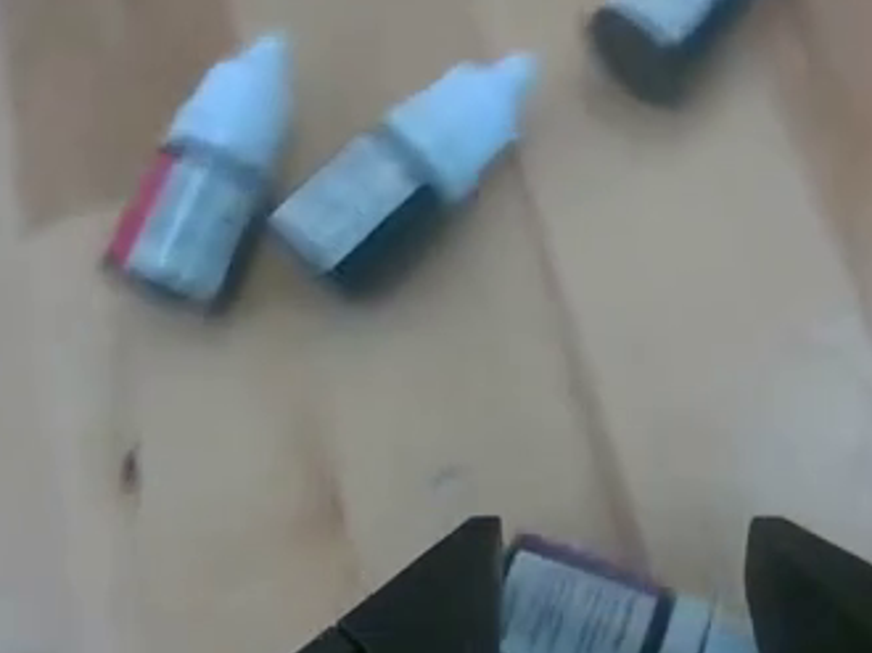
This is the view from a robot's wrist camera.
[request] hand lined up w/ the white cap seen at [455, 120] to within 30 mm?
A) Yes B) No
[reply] B
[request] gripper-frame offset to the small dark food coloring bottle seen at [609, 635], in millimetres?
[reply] 2 mm to the left, 15 mm down, 2 mm forward
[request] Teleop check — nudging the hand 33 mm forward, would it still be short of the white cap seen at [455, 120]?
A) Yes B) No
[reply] A
